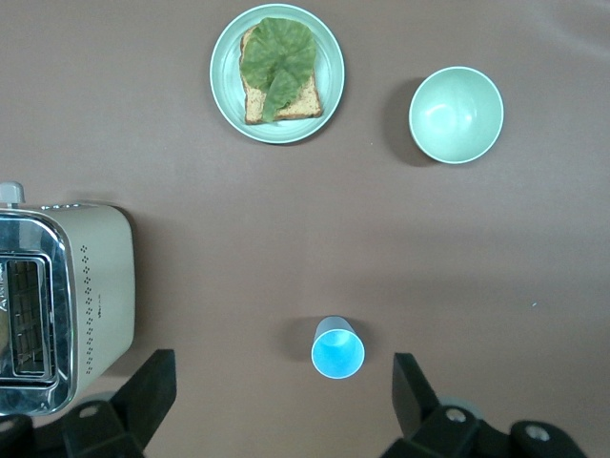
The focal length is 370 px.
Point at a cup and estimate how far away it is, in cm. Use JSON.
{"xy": [337, 348], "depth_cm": 58.6}
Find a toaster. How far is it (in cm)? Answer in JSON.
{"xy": [67, 253], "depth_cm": 42.2}
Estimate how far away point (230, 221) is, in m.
0.594
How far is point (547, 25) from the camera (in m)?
0.560
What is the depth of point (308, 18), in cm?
54.1
